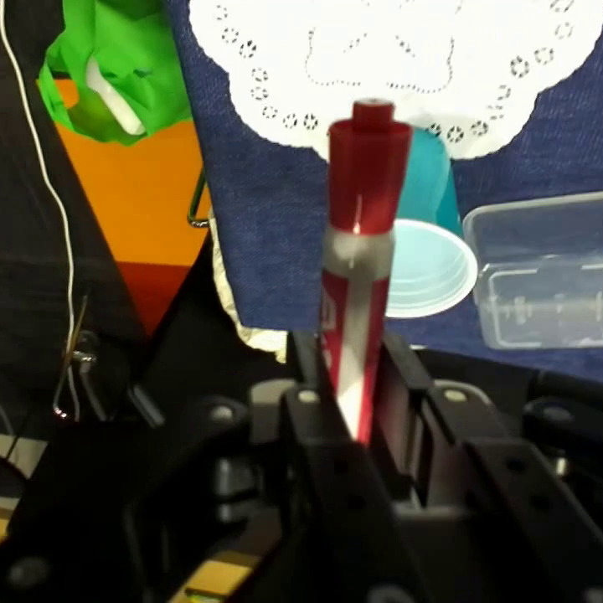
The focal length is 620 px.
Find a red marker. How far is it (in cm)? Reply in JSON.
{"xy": [370, 136], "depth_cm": 12.2}
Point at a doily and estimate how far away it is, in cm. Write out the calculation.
Position in the image: (456, 57)
Endpoints: (229, 79), (563, 79)
Apparent size = 563 - 229 = 334 px
Actual size ~ 21.7 cm
Depth = focal length * actual size / apparent size = 620 * 21.7 / 334 = 40.3 cm
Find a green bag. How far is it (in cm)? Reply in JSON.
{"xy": [116, 32], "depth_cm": 97.8}
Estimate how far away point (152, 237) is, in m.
1.719
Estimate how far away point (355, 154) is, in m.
0.124
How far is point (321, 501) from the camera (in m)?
0.089
